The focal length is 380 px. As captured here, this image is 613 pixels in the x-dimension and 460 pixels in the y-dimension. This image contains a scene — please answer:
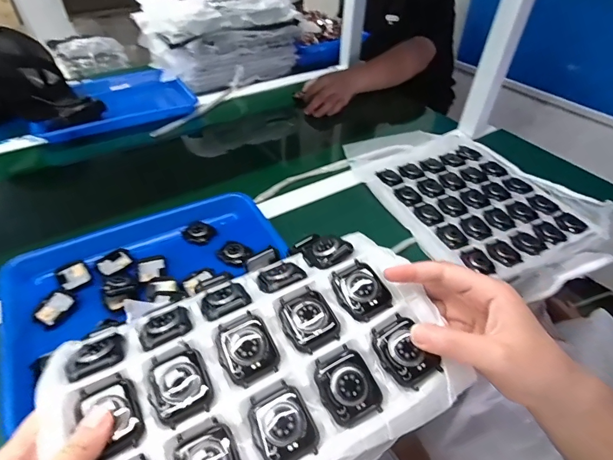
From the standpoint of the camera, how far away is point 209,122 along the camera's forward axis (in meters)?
0.873

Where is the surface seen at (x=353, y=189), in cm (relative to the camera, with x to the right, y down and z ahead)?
(8.0, -6.9, 65.4)

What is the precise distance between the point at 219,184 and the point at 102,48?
886 mm

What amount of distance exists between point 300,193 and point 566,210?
41.9cm

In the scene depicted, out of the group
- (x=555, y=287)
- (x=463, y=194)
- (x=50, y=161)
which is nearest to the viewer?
(x=555, y=287)

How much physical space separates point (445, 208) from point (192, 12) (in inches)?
26.40

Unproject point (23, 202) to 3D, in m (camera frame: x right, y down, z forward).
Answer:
(-1.086, -0.105, 1.467)

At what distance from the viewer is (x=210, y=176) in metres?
1.848

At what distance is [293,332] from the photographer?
0.276 m

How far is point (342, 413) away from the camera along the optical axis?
247 mm

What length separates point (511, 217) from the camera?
567mm

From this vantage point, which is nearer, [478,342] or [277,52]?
[478,342]

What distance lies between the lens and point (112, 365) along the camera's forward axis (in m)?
0.256

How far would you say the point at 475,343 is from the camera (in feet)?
0.806

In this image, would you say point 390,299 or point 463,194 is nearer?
point 390,299

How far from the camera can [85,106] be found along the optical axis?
74.5cm

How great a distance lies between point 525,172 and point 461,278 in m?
0.471

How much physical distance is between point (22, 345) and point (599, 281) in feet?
4.287

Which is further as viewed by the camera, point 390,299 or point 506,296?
point 390,299

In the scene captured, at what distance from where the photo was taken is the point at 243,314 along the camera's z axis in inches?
11.02

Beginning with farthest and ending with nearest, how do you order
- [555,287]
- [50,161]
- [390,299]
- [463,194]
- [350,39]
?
[350,39]
[50,161]
[463,194]
[555,287]
[390,299]

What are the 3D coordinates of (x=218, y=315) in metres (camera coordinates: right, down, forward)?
(-0.065, 0.063, 0.280)

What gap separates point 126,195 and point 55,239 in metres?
0.334
